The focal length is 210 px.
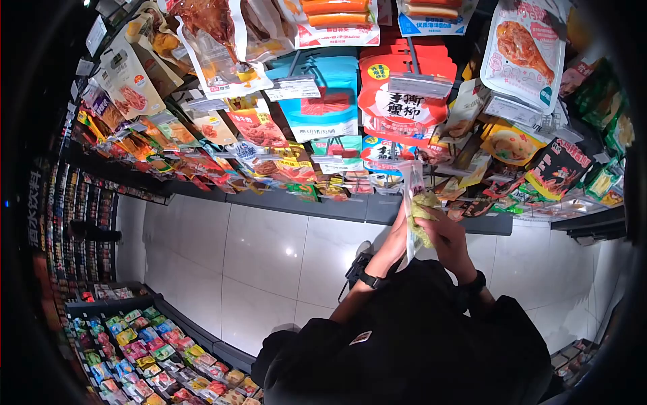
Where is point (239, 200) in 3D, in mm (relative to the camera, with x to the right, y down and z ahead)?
(-762, 51, 1657)

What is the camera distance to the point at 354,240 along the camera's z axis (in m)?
1.592

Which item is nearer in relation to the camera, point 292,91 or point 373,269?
point 292,91

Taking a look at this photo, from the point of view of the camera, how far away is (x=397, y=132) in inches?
18.38

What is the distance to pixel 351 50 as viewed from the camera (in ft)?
1.013

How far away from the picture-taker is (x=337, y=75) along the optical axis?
0.344 m

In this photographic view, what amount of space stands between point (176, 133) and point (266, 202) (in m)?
1.035

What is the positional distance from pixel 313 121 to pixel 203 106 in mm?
247

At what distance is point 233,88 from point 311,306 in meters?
1.645

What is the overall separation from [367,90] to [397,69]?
0.084 metres

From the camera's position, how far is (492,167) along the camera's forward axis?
23.96 inches

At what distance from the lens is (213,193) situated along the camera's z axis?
174.9 centimetres

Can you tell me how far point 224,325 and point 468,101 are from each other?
7.832 ft

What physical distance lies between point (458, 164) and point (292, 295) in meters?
1.524

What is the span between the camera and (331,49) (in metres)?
0.315

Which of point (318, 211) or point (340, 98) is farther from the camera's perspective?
point (318, 211)

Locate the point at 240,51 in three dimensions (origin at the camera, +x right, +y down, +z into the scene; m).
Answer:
(-0.107, -0.175, 0.193)

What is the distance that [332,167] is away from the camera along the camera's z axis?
2.639 ft

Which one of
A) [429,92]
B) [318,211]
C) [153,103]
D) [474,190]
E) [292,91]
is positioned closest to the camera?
[429,92]

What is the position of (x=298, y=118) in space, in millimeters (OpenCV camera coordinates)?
(-69, -174, 451)

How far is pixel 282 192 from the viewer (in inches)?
58.97

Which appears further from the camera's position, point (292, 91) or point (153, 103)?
point (153, 103)

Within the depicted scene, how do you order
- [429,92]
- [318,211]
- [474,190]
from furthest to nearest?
1. [318,211]
2. [474,190]
3. [429,92]
